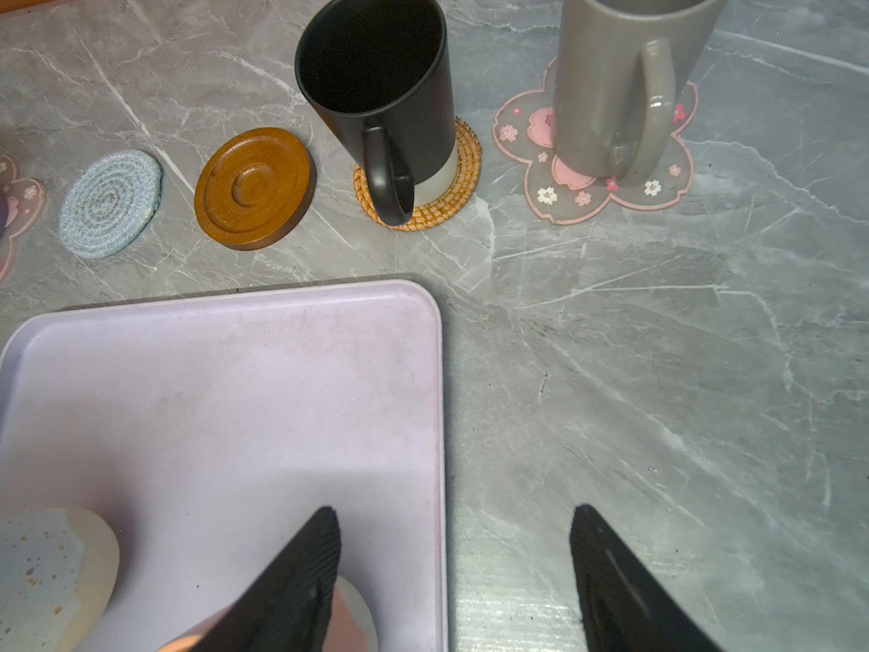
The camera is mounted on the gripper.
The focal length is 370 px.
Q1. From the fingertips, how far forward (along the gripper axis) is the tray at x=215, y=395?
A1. 16.4 cm

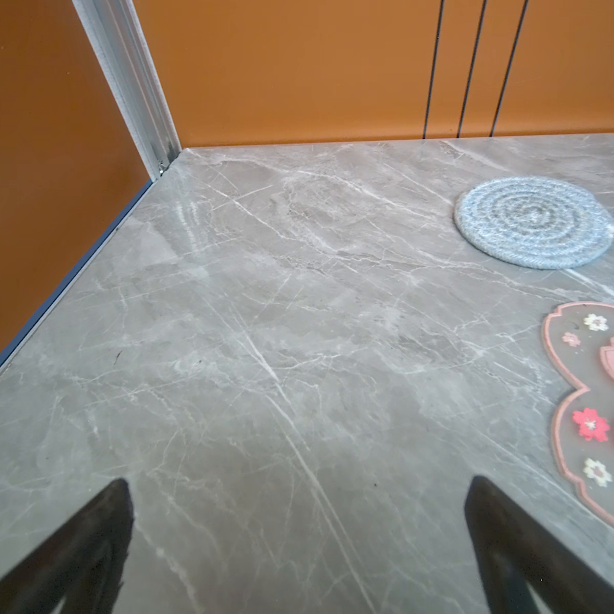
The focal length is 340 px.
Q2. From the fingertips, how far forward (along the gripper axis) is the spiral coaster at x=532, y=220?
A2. 18.9 cm

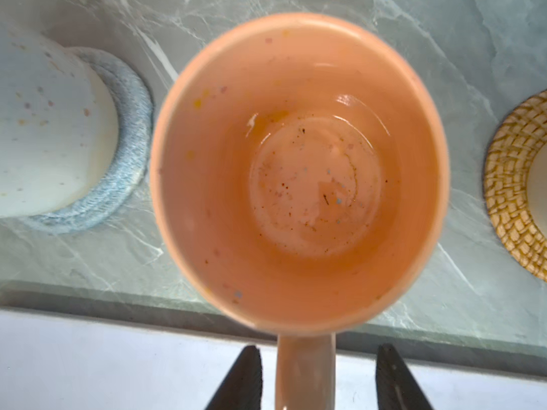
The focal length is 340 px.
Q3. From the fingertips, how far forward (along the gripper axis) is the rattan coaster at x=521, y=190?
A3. 10.2 cm

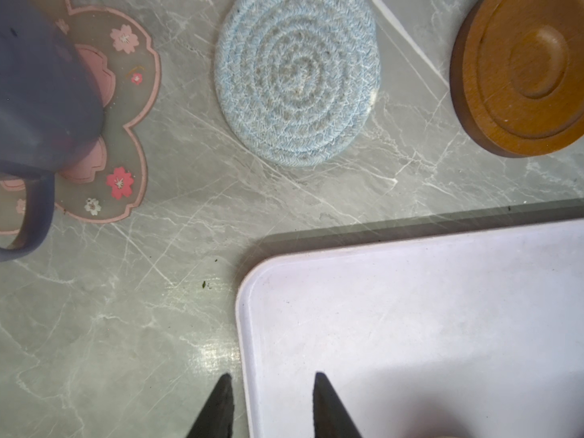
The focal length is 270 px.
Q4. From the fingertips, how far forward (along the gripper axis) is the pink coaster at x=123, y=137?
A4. 11.8 cm

